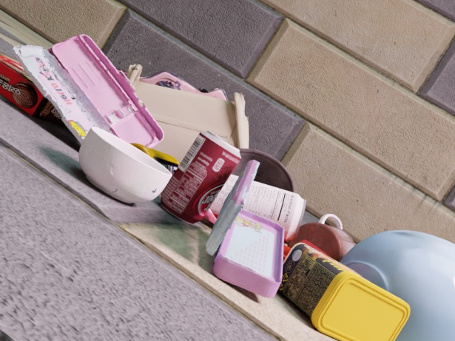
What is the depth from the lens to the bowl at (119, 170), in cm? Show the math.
Opposite edges: (81, 141), (160, 193)
True span across the view ~ 10.7 cm
Apparent span = sqrt((160 - 81)**2 + (193 - 141)**2) = 95 px
Focal length ~ 680 px
Distance = focal length * true span / apparent span = 680 * 10.7 / 95 = 76.6 cm
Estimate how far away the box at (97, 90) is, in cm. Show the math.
Opposite edges: (14, 47), (162, 138)
True span across the view ~ 24.2 cm
Apparent span = sqrt((162 - 14)**2 + (138 - 47)**2) = 174 px
Distance = focal length * true span / apparent span = 680 * 24.2 / 174 = 94.6 cm
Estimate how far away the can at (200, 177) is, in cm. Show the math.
Opposite edges: (223, 139), (176, 216)
True span across the view ~ 11.7 cm
Apparent span = sqrt((223 - 176)**2 + (216 - 139)**2) = 90 px
Distance = focal length * true span / apparent span = 680 * 11.7 / 90 = 88.4 cm
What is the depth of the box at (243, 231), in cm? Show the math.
Opposite edges: (253, 159), (253, 294)
True span across the view ~ 15.3 cm
Apparent span = 294 - 159 = 135 px
Distance = focal length * true span / apparent span = 680 * 15.3 / 135 = 77.1 cm
